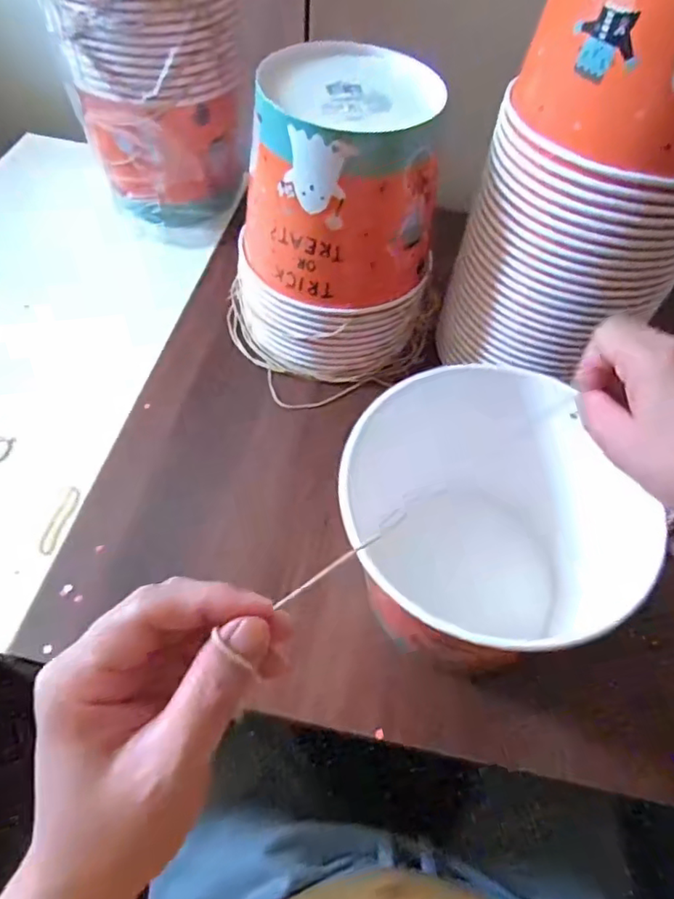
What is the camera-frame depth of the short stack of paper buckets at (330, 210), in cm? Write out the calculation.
Edges: (356, 43), (321, 380)
True span across the line of sight ≈ 27.1 cm
Span in the image = √((356 - 321)² + (380 - 43)²) = 339 px
Focal length ≈ 570 px
Distance from the camera = focal length × true span / span in the image = 570 × 27.1 / 339 = 45.6 cm
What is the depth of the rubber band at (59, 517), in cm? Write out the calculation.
Edges: (77, 488), (42, 554)
True span across the line of sight ≈ 5.5 cm
Span in the image = √((77 - 42)² + (554 - 488)²) = 75 px
Distance from the camera = focal length × true span / span in the image = 570 × 5.5 / 75 = 41.8 cm
